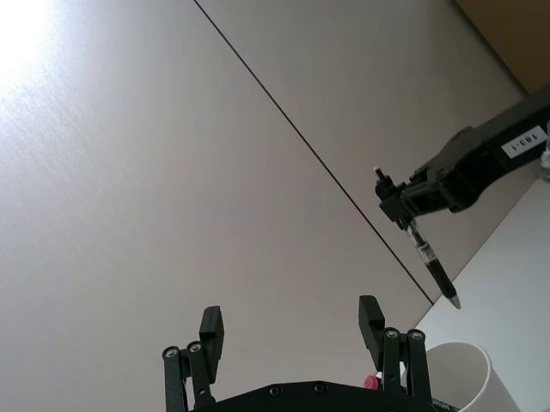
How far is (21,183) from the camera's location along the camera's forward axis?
46.8 centimetres

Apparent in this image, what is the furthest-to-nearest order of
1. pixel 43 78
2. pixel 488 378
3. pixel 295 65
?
pixel 295 65 > pixel 43 78 > pixel 488 378

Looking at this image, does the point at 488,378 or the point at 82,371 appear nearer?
the point at 488,378

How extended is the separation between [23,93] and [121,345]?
0.398m

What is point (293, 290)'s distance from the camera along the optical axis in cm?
53.6

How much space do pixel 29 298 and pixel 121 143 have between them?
246mm

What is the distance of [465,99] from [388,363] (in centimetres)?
78.6

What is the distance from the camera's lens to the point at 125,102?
0.542 m

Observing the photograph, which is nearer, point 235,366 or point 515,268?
point 235,366

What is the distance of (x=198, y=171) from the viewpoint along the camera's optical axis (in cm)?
54.4

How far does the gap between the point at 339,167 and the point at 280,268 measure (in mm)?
217

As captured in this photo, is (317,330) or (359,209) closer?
(317,330)

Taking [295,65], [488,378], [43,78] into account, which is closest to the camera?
[488,378]

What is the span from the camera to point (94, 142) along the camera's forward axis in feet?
1.677

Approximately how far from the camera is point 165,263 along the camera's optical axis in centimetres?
49.3

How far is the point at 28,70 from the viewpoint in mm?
513

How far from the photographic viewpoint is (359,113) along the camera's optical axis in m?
0.667

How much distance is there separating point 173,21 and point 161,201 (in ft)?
1.108

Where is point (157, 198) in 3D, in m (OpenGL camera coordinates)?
(-0.181, 0.004, -0.515)

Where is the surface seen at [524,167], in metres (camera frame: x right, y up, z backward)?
(0.565, 0.076, -0.763)

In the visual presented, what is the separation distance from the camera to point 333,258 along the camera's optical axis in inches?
22.40

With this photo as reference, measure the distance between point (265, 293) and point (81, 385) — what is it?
266 mm

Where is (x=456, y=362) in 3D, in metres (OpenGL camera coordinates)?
(0.164, -0.147, -0.304)
